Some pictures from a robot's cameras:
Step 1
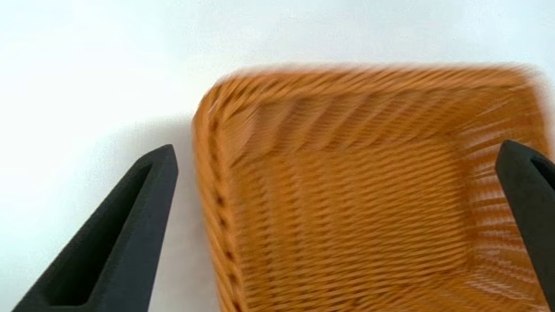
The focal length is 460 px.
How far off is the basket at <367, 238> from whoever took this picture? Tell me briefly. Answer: Looks like 35.3 centimetres.
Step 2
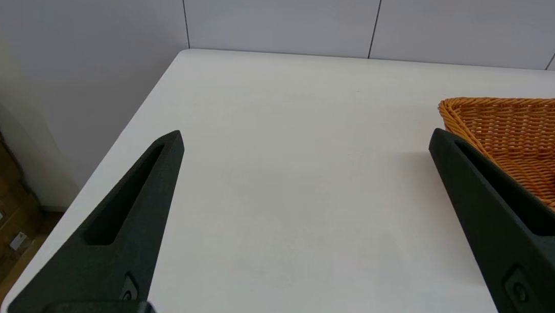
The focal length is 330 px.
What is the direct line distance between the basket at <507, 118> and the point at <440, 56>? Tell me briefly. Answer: Approximately 34.7 centimetres.
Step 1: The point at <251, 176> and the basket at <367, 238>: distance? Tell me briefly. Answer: 10.5 centimetres
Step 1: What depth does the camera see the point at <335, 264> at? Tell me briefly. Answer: Looks like 33.8 centimetres.
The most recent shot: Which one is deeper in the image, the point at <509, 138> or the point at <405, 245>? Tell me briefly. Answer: the point at <509, 138>
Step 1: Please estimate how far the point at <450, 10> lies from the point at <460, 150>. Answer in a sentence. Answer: My estimate is 15.2 centimetres.
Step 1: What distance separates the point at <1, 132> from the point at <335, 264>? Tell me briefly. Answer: Around 22.7 centimetres, point to point.
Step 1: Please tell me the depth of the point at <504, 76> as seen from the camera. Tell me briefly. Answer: 33.4 centimetres or so.
